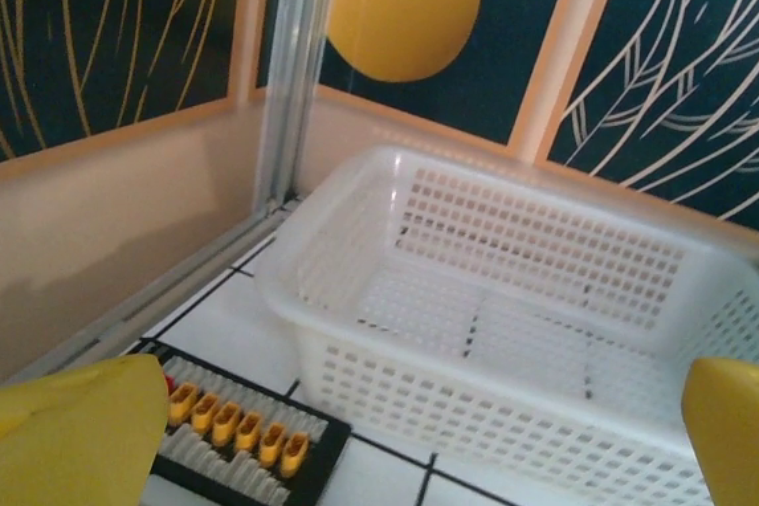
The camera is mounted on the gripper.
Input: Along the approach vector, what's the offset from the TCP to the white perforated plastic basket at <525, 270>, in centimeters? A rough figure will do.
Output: 34cm
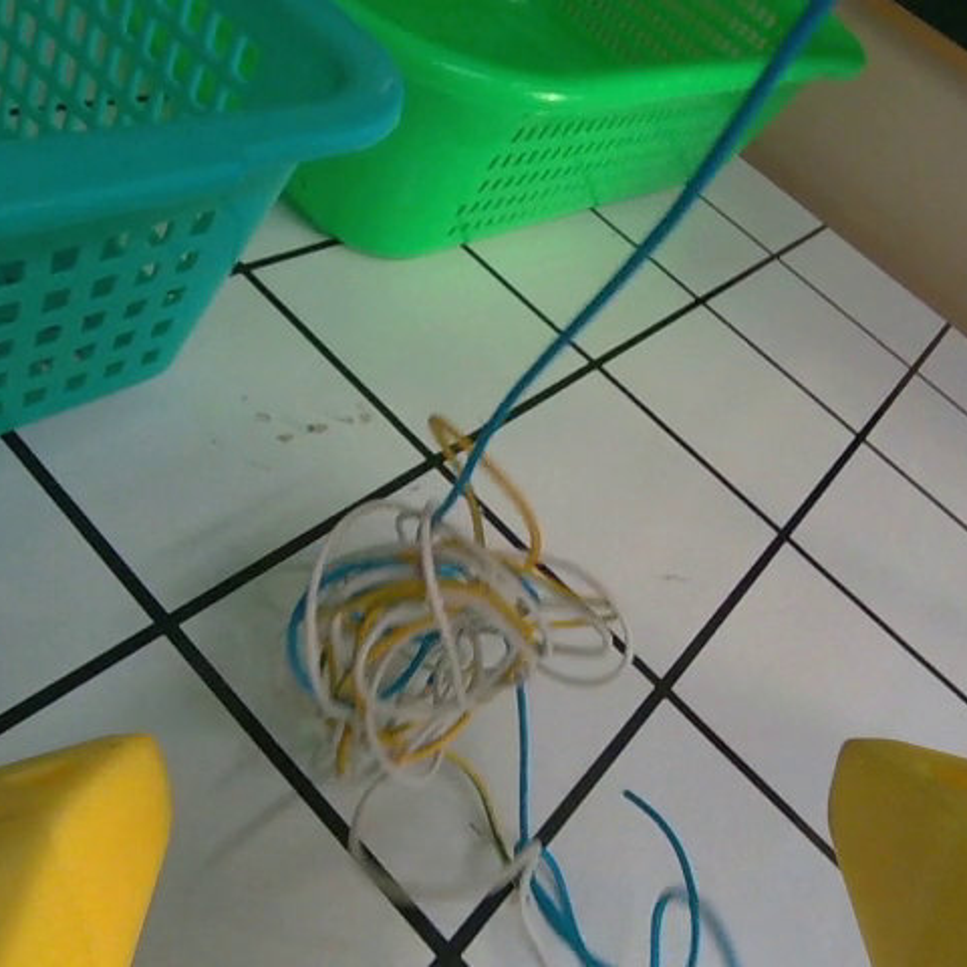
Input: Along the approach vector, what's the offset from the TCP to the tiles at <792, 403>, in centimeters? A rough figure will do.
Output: 28cm
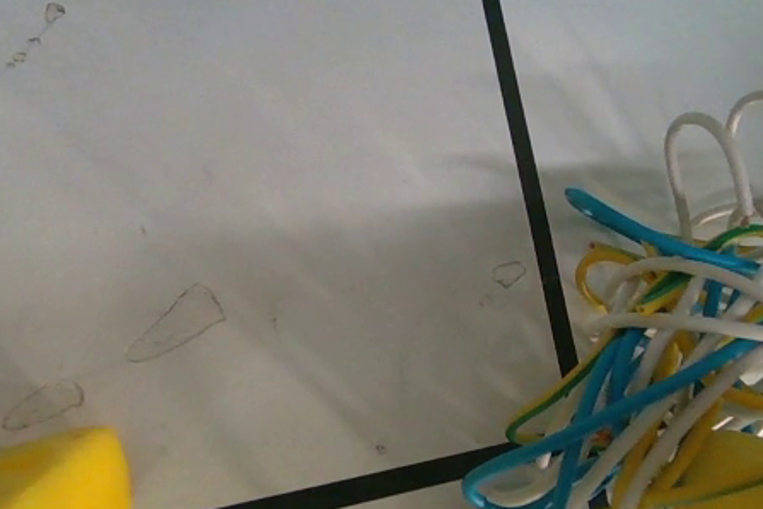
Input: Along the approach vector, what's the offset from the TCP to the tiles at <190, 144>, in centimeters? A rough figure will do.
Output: 3cm
